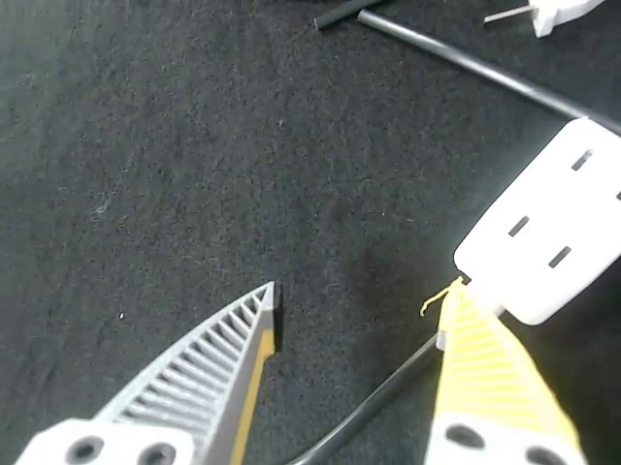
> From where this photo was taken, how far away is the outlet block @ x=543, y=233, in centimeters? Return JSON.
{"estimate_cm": 11.3}
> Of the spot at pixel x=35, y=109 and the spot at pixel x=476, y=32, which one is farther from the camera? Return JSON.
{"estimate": "spot at pixel x=35, y=109"}
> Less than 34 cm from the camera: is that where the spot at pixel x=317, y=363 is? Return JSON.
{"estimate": true}
